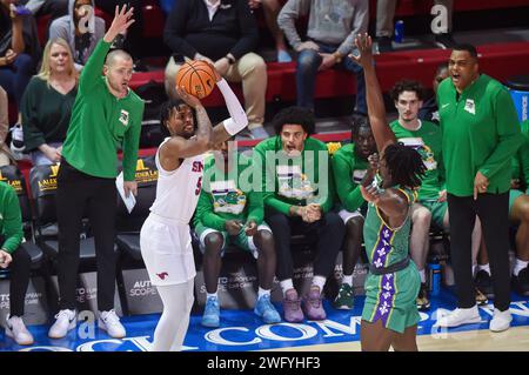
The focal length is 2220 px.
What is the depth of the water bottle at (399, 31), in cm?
2010.9
